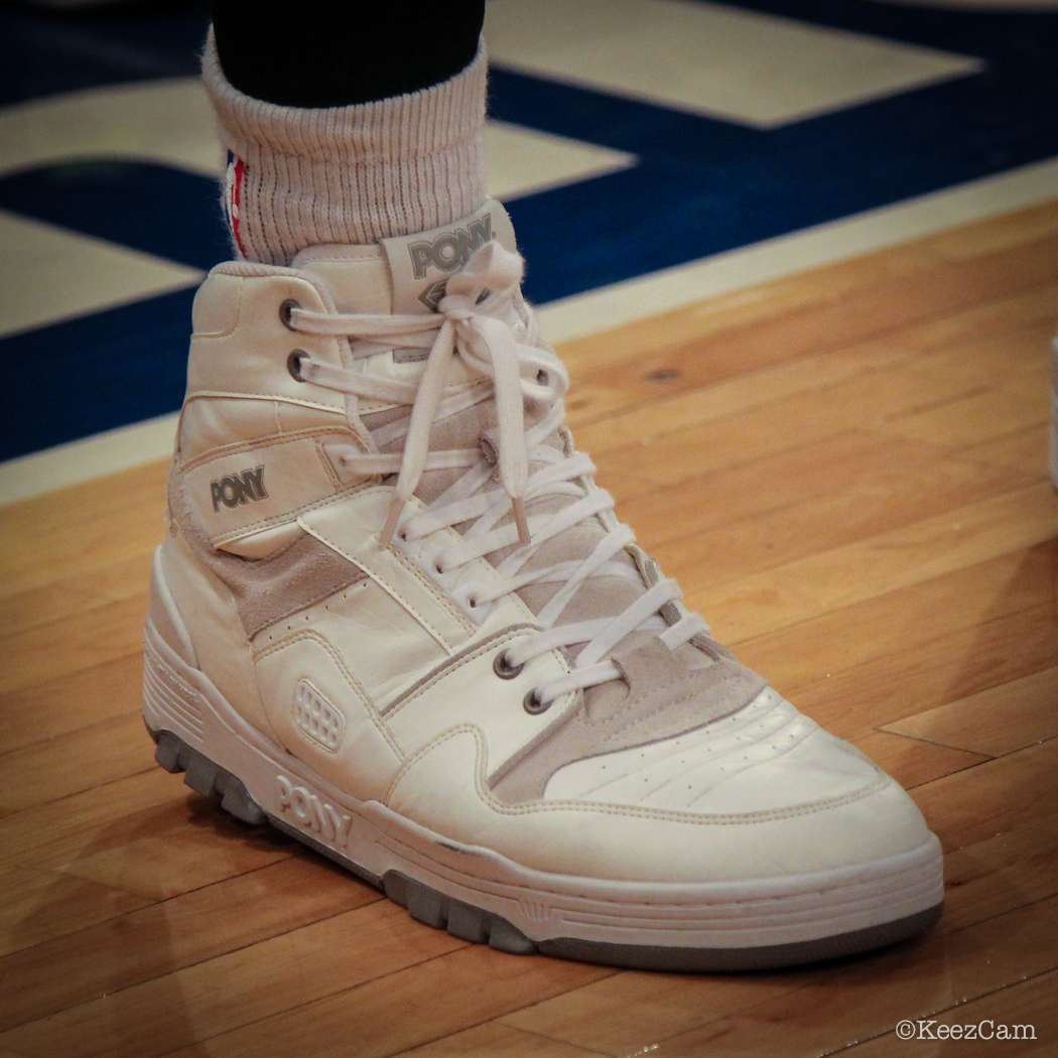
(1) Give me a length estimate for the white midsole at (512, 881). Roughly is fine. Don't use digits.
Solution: Twenty-nine centimetres.
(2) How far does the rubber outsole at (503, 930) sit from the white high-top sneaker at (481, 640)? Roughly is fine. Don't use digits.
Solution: Eleven centimetres.
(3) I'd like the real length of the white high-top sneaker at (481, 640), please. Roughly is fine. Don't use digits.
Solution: Thirty-three centimetres.
